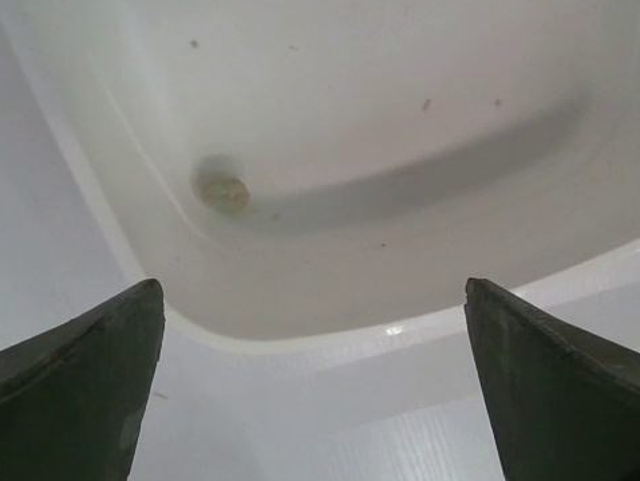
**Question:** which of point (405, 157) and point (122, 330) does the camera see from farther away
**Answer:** Point (405, 157)

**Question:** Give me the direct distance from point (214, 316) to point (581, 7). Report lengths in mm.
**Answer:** 240 millimetres

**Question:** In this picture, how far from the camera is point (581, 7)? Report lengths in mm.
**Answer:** 262 millimetres

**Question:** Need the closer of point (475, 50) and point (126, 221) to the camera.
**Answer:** Point (126, 221)

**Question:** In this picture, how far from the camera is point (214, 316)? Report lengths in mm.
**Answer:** 239 millimetres

